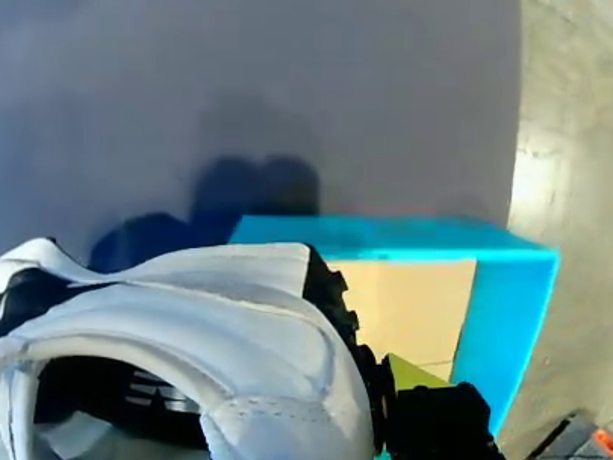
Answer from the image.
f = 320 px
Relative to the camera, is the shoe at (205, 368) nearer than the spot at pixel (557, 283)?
yes
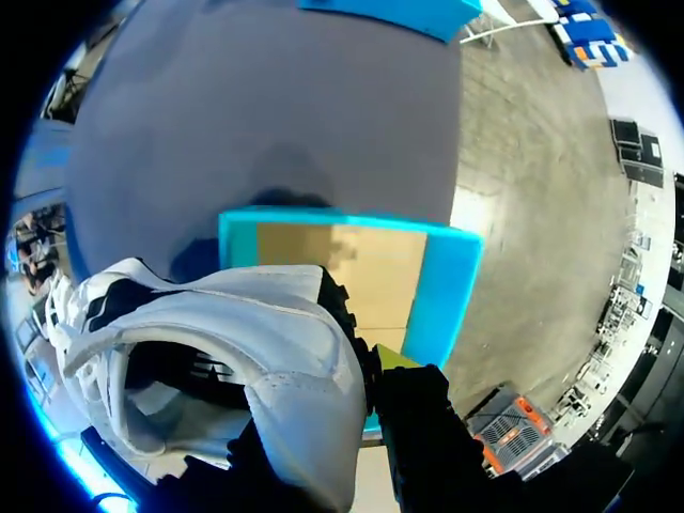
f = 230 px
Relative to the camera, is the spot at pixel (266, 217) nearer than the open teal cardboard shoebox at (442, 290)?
yes
